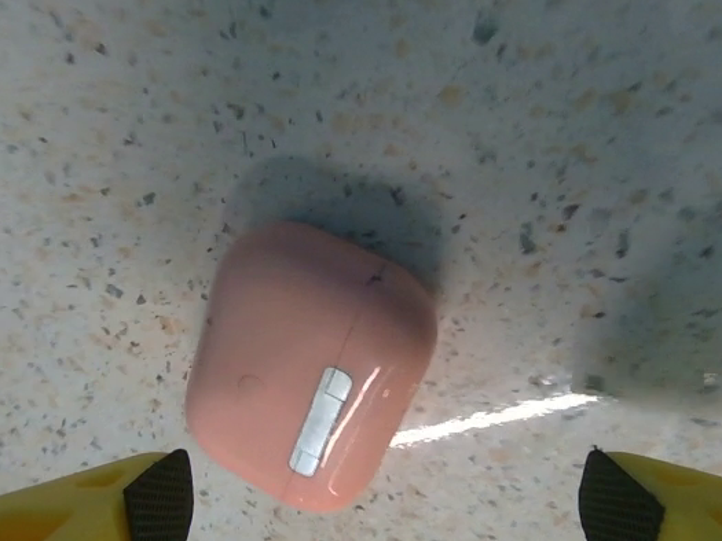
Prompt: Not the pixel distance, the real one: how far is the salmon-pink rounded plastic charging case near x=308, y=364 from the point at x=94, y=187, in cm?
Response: 6.9cm

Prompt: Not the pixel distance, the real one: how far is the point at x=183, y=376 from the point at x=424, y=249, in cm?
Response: 7.2cm

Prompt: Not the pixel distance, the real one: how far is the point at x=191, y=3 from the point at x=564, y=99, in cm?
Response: 7.0cm

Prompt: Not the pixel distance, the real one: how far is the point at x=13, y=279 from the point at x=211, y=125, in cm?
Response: 7.7cm

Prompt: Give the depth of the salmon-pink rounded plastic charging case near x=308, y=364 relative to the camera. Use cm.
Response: 9.7cm

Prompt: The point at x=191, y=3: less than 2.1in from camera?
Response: nope

